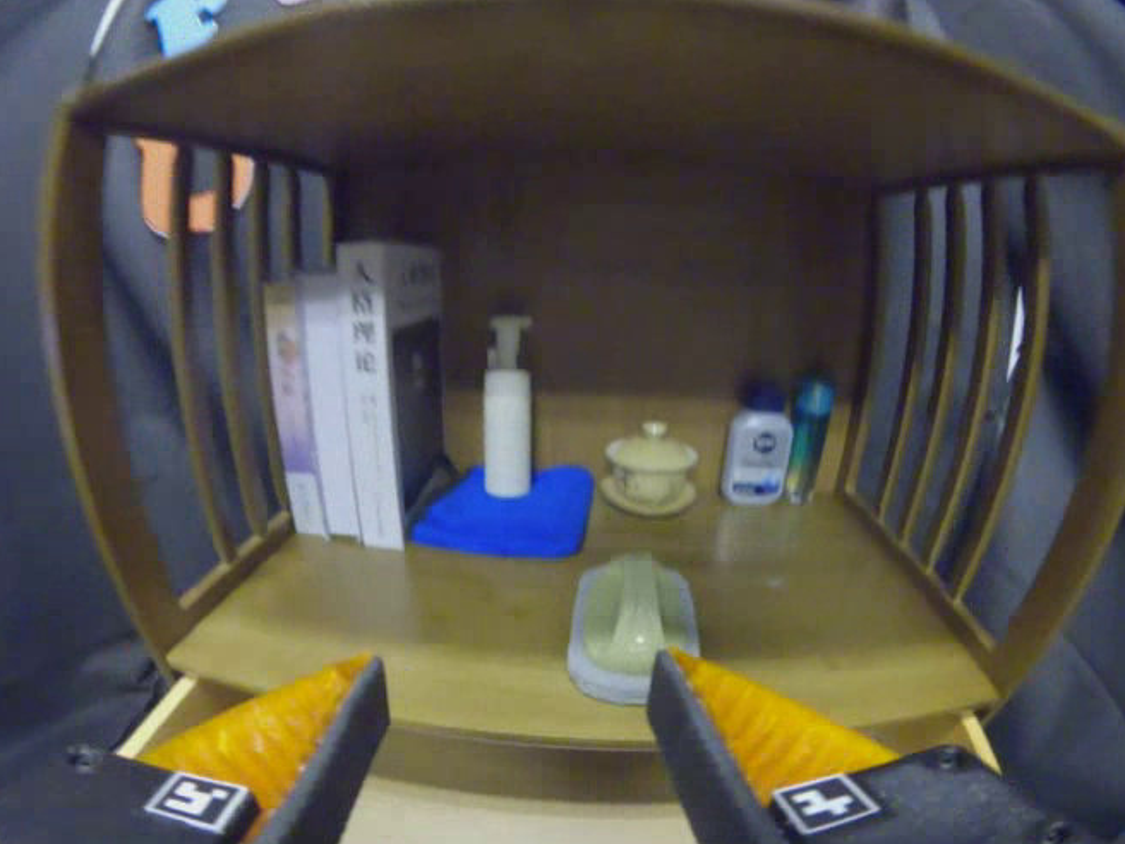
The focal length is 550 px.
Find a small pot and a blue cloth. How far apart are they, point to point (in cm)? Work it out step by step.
Small pot: pixel (655, 460), depth ≈ 46.7 cm
Blue cloth: pixel (525, 525), depth ≈ 43.9 cm
Gap across the image ≈ 12.6 cm
Depth gap = 46.7 - 43.9 = 2.8 cm
Distance = sqrt(gap across the image^2 + depth gap^2) = sqrt(12.6^2 + 2.8^2) = 12.9 cm
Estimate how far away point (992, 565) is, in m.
0.644
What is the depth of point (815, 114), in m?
0.252
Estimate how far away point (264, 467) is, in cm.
42.5
